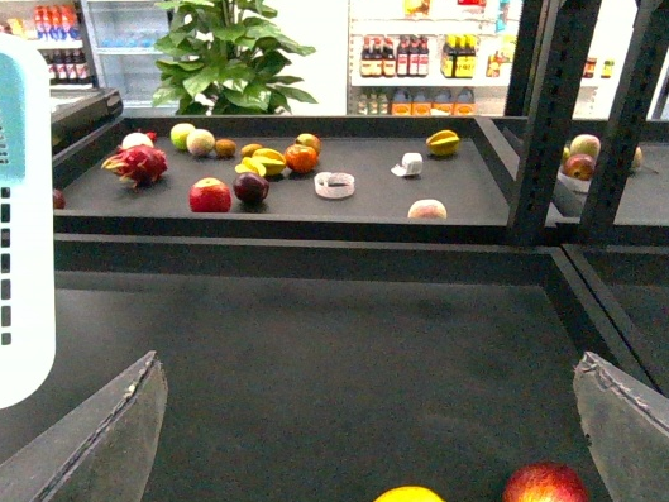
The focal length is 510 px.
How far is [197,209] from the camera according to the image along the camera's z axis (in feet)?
3.599

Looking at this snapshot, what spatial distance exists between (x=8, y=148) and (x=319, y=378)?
0.468 m

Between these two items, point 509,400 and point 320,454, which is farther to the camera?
point 509,400

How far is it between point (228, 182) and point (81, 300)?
52.6 cm

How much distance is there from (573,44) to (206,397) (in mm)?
717

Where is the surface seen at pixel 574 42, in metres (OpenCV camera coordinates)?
(0.344, -0.300, 0.729)

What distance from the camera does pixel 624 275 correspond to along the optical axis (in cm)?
90.4

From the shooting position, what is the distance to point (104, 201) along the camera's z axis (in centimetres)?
118.8

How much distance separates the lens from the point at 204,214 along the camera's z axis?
993 mm

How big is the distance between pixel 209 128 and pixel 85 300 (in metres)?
0.886

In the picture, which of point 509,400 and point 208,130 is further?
point 208,130

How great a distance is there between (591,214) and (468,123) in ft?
2.484

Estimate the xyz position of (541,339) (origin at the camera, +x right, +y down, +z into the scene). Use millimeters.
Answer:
(318, 136, 781)

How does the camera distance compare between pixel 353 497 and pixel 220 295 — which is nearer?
pixel 353 497

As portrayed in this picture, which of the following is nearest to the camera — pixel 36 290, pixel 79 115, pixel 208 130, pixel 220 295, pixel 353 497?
pixel 36 290

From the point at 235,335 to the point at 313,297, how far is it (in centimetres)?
15.4

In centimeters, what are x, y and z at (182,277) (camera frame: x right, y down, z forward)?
(-27.8, 4.9, 91.3)

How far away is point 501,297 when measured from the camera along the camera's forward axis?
87.2 cm

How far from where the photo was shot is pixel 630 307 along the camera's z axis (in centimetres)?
84.6

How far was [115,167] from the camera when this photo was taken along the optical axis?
1.222 meters

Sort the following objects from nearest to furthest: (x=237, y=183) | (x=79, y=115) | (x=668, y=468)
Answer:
(x=668, y=468) → (x=237, y=183) → (x=79, y=115)

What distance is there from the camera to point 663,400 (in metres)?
0.084

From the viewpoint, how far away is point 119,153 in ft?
4.266
